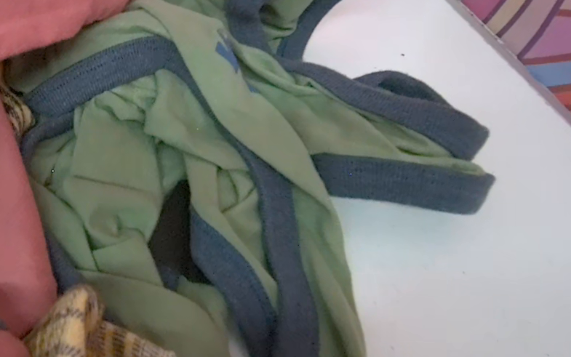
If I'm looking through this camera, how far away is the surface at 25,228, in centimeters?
Approximately 15.2 cm.
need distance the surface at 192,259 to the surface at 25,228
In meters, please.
About 0.065 m apart.
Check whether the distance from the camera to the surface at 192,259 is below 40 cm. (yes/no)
Yes
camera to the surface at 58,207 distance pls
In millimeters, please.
175 mm or so.
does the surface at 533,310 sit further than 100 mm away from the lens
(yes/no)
Yes
